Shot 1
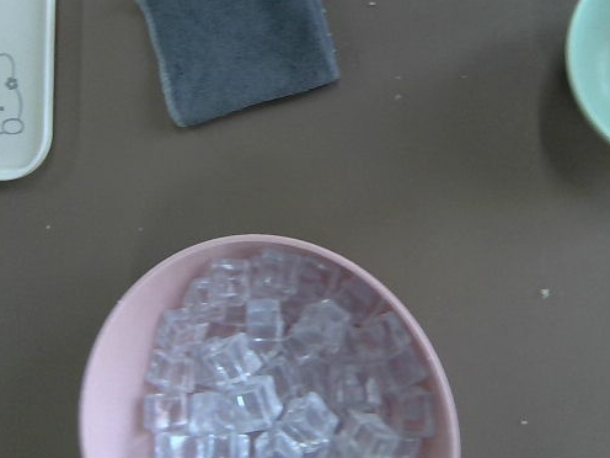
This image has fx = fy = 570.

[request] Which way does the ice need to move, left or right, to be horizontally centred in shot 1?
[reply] right
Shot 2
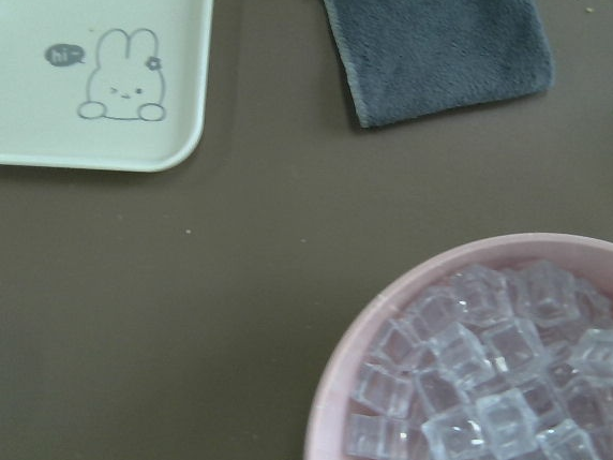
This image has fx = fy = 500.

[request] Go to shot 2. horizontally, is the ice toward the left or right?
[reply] right
